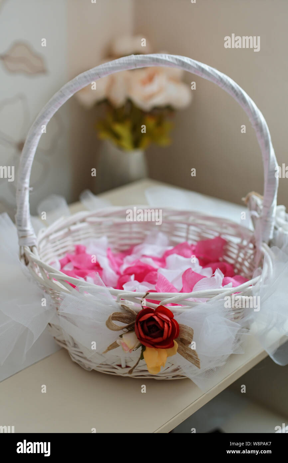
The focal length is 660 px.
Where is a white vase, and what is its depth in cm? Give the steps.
Position in the image: (118, 167)
Endpoints: (96, 173), (145, 159)
Size in pixels = √((145 - 96)² + (173 - 159)²) = 51 px
True size ≈ 9.6 cm
Depth = focal length × true size / size in pixels = 660 × 9.6 / 51 = 124.2 cm
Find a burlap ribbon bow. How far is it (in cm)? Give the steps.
Position in the image: (131, 324)
Endpoints: (106, 320), (197, 354)
Size in pixels = √((197 - 106)² + (354 - 320)²) = 97 px
True size ≈ 9.8 cm
Depth = focal length × true size / size in pixels = 660 × 9.8 / 97 = 66.7 cm
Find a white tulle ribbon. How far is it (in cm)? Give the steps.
Position in the image: (99, 337)
Endpoints: (59, 321), (242, 346)
Size in pixels = √((242 - 59)² + (346 - 321)²) = 185 px
True size ≈ 19.0 cm
Depth = focal length × true size / size in pixels = 660 × 19.0 / 185 = 67.8 cm
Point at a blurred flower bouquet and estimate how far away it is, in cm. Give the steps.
Position in the image: (136, 101)
Endpoints: (134, 176), (138, 36)
Size in pixels = √((138 - 134)² + (176 - 36)²) = 140 px
True size ≈ 25.0 cm
Depth = focal length × true size / size in pixels = 660 × 25.0 / 140 = 117.9 cm
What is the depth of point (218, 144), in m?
1.188
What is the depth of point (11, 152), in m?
1.157
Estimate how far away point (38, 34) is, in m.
1.124
